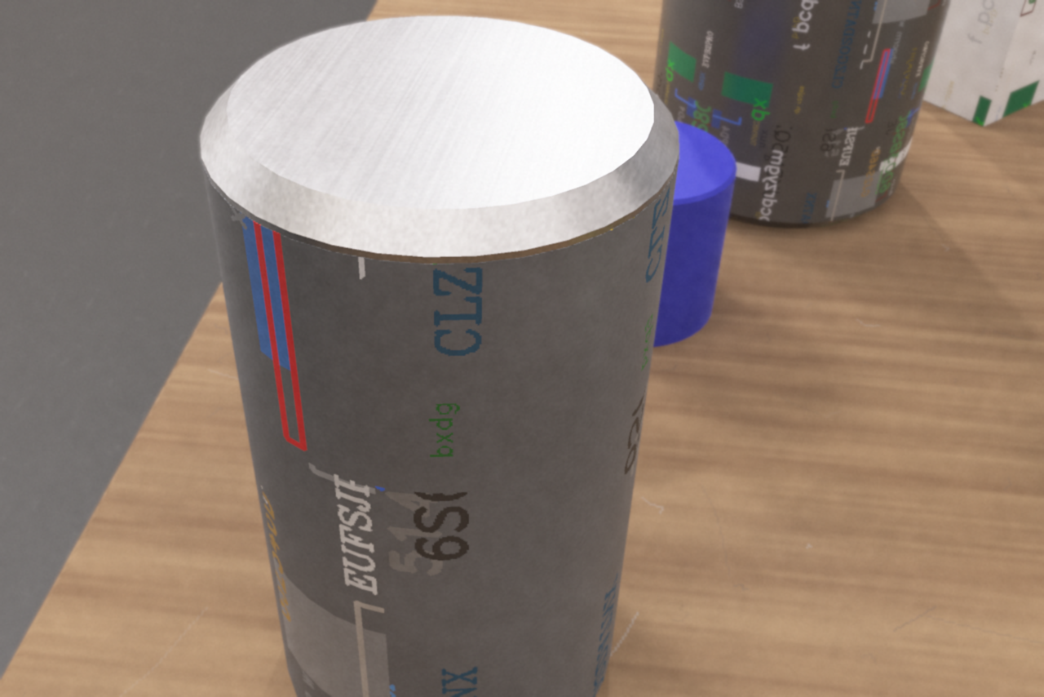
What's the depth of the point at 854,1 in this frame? It's roughly 30.3 centimetres from the lens.
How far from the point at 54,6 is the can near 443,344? That's roughly 239.1 centimetres.
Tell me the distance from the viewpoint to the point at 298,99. 14.8 centimetres from the camera.
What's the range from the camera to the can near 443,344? It's 13.5 centimetres away.
